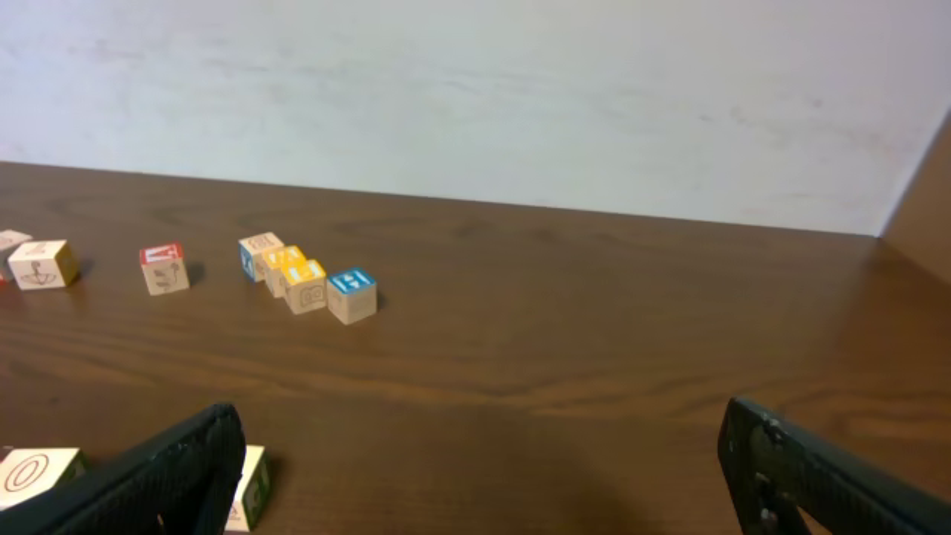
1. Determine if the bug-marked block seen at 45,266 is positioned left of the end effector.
Yes
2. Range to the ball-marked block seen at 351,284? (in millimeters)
379
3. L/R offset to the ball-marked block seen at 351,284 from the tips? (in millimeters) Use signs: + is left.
96
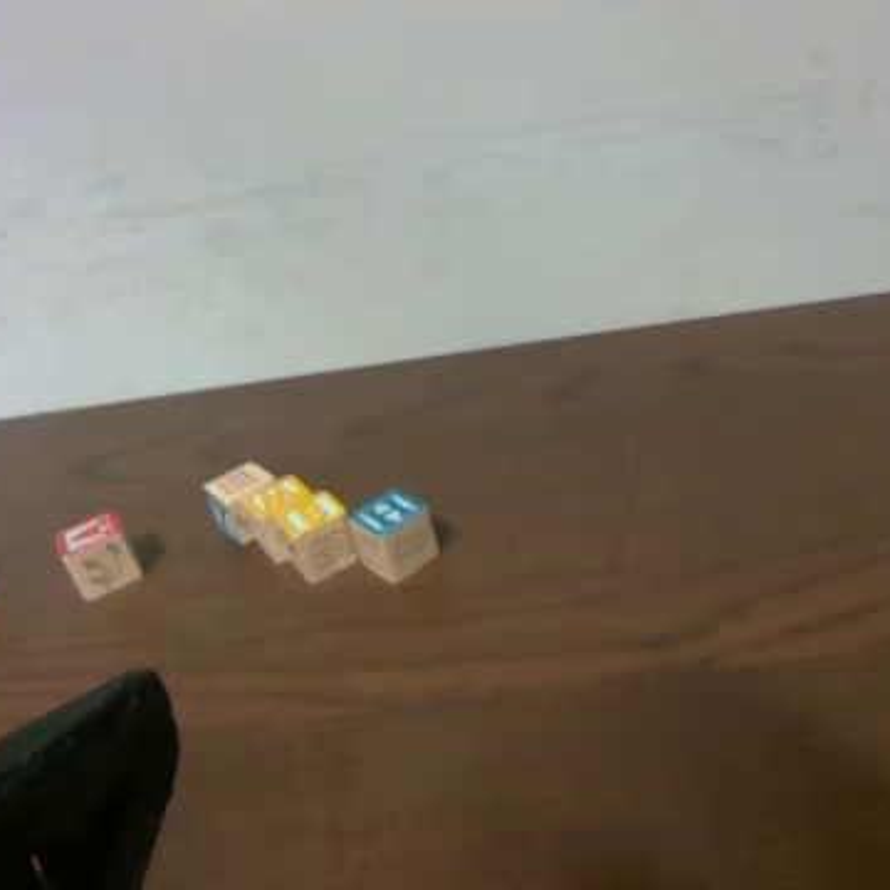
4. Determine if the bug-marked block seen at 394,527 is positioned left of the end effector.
Yes
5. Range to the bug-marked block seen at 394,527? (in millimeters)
381
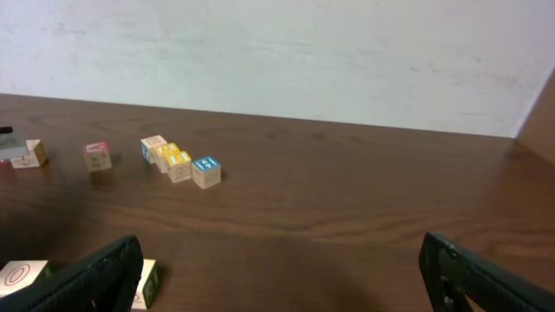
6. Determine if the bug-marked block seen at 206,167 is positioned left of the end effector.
Yes
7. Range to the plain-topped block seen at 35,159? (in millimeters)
386
